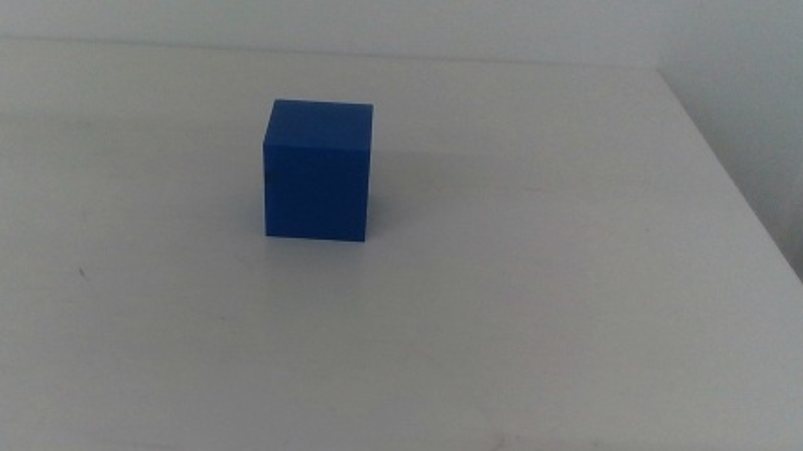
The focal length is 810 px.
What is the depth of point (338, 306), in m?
0.377
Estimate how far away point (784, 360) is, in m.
0.356
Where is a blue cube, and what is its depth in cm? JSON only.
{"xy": [319, 169], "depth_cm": 38.6}
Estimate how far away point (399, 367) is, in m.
0.344
